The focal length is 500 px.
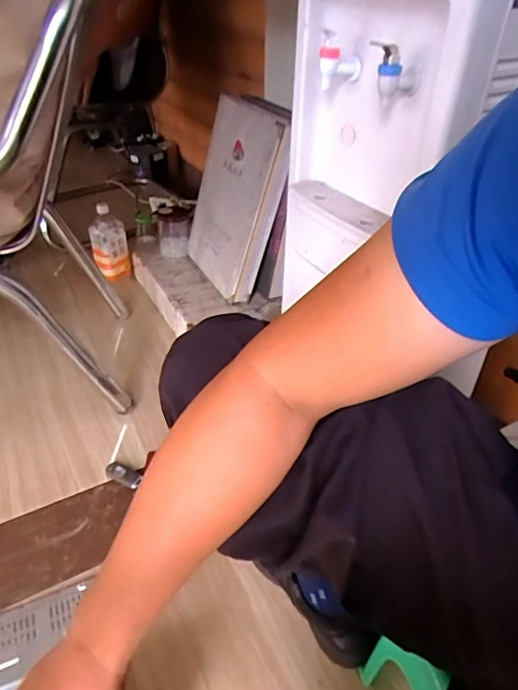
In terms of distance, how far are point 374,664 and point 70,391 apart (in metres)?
0.77

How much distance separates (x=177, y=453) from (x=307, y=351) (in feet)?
0.40

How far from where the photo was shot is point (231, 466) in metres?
0.36

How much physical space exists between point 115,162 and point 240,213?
6.061ft

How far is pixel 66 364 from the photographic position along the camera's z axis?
1119mm

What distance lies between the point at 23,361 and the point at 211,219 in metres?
0.60

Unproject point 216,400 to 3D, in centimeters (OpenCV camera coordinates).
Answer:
(-3.1, 4.1, 36.9)

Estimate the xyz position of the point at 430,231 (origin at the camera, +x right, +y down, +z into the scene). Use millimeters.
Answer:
(92, -61, 270)

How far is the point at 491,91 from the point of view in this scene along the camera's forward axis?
1.813ft

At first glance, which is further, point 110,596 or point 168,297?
point 168,297

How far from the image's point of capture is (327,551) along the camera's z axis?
1.436 feet

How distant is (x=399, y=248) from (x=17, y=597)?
776 mm

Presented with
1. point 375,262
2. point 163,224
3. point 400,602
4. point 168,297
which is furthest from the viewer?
point 163,224

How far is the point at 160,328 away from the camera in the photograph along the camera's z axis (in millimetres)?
1369

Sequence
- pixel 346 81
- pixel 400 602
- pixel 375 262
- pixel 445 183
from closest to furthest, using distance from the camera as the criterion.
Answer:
pixel 445 183 → pixel 375 262 → pixel 400 602 → pixel 346 81

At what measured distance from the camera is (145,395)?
1039 millimetres

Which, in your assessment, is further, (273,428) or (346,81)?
(346,81)

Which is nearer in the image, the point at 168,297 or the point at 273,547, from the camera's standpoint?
the point at 273,547

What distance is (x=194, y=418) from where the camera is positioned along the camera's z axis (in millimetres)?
376

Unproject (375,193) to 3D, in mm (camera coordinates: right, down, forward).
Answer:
(171, -221, 733)

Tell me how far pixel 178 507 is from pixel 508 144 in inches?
11.83

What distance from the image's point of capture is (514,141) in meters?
0.24

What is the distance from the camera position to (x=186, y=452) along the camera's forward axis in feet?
1.19
